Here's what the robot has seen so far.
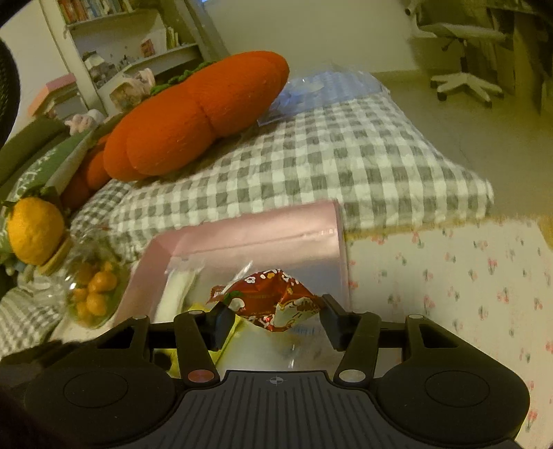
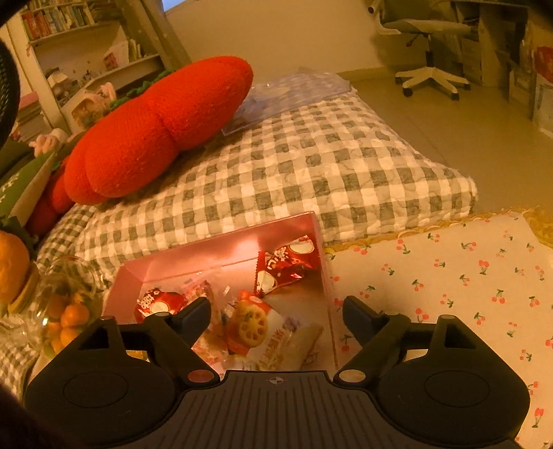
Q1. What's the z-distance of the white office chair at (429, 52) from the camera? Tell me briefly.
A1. Maybe 112.1 centimeters.

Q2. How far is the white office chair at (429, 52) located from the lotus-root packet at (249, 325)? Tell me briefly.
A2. My estimate is 186.7 centimeters.

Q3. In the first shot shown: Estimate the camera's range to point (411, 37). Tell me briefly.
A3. It's 131.5 centimeters away.

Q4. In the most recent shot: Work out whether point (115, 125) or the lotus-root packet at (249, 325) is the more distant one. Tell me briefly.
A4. That would be point (115, 125).

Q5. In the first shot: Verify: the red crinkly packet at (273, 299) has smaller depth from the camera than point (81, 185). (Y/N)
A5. Y

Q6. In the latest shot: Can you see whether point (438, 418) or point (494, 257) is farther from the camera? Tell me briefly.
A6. It's point (494, 257).

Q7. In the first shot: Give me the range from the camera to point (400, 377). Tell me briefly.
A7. Roughly 5.2 centimeters from the viewpoint.

